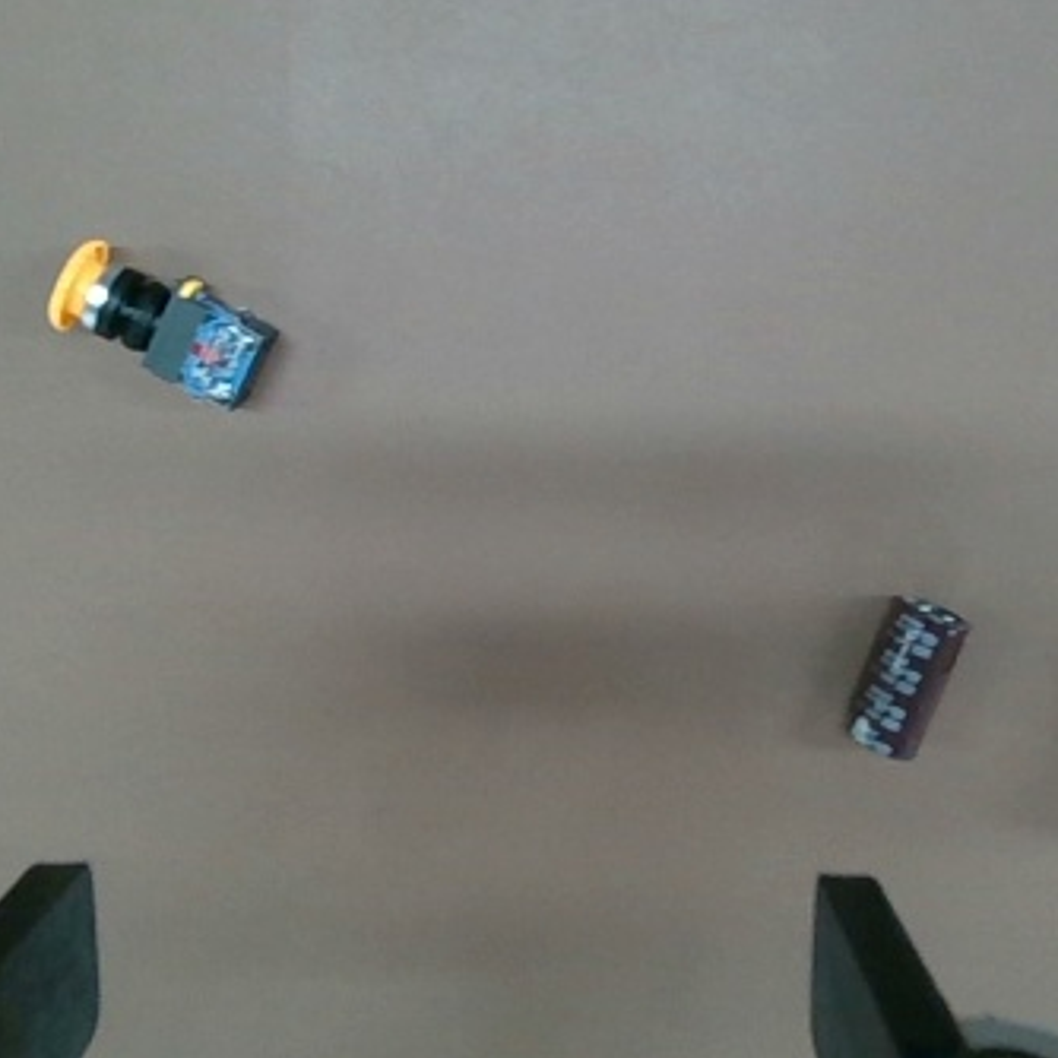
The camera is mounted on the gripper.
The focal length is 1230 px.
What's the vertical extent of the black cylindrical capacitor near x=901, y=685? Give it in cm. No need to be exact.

about 3 centimeters

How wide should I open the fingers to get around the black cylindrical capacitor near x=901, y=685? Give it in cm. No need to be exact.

about 3 centimeters

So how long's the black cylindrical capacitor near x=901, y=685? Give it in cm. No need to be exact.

about 6 centimeters

